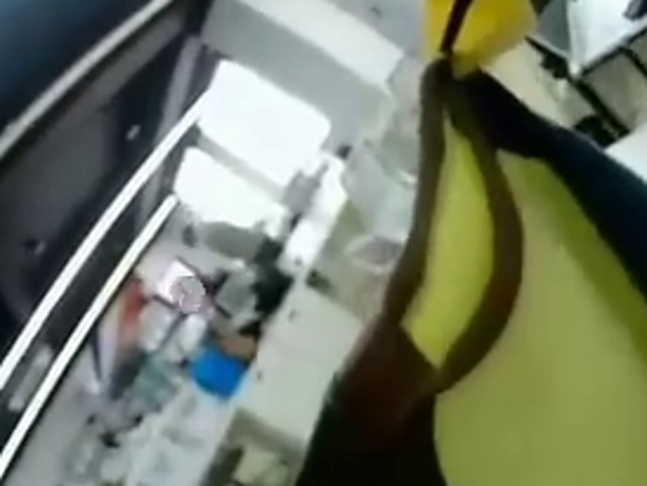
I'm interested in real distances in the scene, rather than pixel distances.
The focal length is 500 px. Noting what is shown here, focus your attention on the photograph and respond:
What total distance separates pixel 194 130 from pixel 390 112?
305.1cm

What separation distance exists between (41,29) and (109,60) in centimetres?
74.2

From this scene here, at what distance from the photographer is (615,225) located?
0.690 ft

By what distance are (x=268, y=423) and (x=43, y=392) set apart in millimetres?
4173

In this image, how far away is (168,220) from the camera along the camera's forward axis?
6.005 m

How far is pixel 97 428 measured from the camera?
17.925ft

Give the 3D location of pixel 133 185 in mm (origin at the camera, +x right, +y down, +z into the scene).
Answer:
(-2084, -677, 5259)

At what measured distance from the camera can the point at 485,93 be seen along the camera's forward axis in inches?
8.31

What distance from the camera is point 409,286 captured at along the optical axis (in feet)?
0.543

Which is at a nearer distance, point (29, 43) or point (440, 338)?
point (440, 338)

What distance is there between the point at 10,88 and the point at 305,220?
260.7cm

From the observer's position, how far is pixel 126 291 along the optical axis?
19.076 feet

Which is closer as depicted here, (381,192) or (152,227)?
(381,192)

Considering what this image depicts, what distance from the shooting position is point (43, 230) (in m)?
3.862

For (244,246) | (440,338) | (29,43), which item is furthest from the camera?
(244,246)

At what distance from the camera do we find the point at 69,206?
418.7cm

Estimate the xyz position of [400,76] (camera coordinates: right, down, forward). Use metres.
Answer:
(0.628, -1.343, 3.857)
